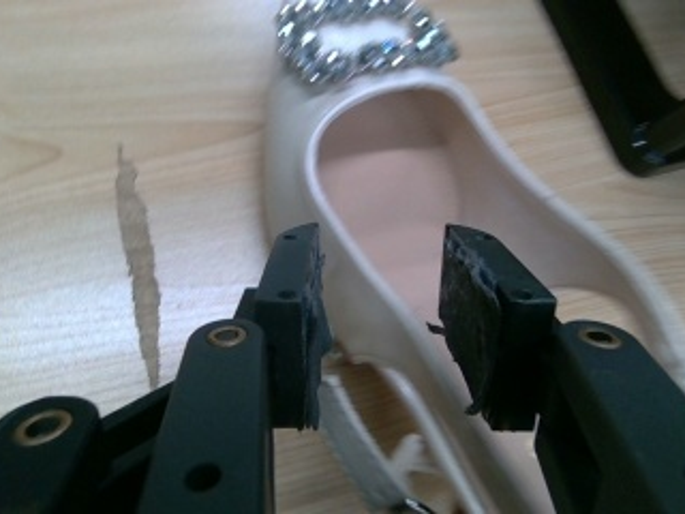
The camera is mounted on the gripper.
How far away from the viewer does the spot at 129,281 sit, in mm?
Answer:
151
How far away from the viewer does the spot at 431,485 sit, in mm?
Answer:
153
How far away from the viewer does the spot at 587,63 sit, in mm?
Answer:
227
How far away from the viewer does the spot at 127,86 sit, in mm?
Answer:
171
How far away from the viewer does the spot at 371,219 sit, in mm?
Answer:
180
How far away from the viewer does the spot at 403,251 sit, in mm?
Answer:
180
